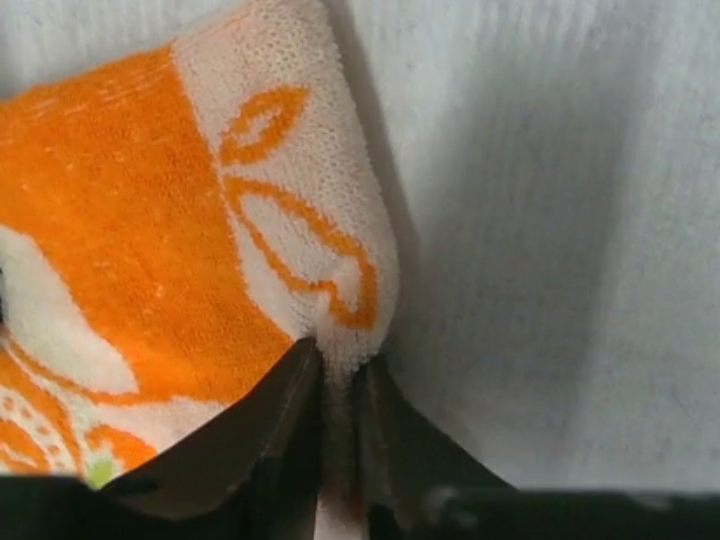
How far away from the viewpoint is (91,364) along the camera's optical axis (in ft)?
0.568

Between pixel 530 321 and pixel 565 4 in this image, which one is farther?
pixel 530 321

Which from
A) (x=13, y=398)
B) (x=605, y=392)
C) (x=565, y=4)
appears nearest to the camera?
(x=565, y=4)

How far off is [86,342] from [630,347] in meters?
0.126

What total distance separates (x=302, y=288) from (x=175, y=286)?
3.3 cm

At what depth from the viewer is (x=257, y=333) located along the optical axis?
15.0cm

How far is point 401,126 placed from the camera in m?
0.128

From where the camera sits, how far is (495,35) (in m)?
0.115

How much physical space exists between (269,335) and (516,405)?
54 millimetres

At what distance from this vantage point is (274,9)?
0.403ft

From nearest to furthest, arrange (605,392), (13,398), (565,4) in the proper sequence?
(565,4) → (605,392) → (13,398)

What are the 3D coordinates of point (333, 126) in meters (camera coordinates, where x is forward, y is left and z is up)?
(0.127, 0.005, 0.026)

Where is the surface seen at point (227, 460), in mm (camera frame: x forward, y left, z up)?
(83, 16, -23)

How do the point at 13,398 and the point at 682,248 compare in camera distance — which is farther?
the point at 13,398

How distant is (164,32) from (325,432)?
86 millimetres

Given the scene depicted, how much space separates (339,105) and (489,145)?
0.028 meters

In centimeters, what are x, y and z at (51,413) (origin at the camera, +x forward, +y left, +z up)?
(18.7, 8.5, -4.0)

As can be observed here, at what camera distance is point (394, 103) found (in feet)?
0.415

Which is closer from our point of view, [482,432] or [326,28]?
[326,28]

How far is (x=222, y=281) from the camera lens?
14.9cm

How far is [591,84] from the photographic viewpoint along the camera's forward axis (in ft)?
0.367

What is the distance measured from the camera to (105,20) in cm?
14.4
